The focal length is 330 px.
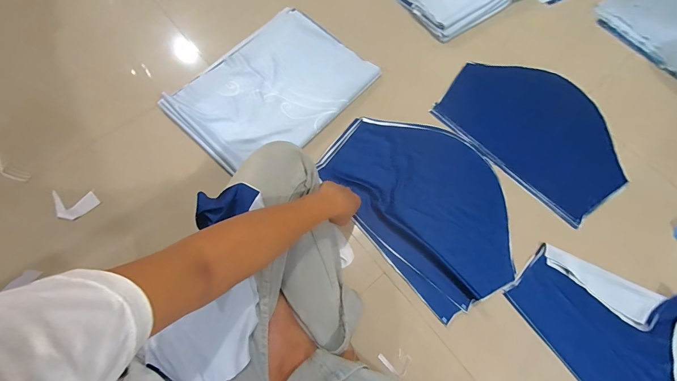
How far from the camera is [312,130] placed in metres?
0.71

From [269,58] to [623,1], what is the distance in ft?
3.16

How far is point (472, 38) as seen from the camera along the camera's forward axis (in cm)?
82.5

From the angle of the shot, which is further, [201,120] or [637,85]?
[637,85]

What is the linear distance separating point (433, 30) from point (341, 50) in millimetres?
243

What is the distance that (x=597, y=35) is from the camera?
0.85 metres

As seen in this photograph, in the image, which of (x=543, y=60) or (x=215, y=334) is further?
(x=543, y=60)

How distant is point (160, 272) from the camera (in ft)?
0.91

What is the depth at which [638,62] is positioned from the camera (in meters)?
0.83

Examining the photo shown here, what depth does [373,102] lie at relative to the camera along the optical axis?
0.76 meters

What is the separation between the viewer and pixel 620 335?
59.1 centimetres

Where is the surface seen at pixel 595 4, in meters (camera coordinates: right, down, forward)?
(0.704, -0.510, 0.899)

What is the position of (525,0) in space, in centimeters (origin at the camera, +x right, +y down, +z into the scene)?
(50.3, -51.2, 88.5)

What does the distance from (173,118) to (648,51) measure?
3.844 ft

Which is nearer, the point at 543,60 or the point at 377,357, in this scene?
the point at 377,357

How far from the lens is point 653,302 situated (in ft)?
1.97

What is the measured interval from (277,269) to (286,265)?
19 millimetres

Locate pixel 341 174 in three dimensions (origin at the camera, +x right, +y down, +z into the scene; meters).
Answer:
(0.006, -0.031, 0.662)

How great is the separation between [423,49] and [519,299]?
610 mm

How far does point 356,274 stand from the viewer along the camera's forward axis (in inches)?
24.43

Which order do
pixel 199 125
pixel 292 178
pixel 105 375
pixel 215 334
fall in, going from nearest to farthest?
pixel 105 375 → pixel 215 334 → pixel 292 178 → pixel 199 125

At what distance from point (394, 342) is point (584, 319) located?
1.164 feet

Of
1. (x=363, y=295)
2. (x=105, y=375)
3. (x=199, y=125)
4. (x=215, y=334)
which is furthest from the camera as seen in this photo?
(x=199, y=125)
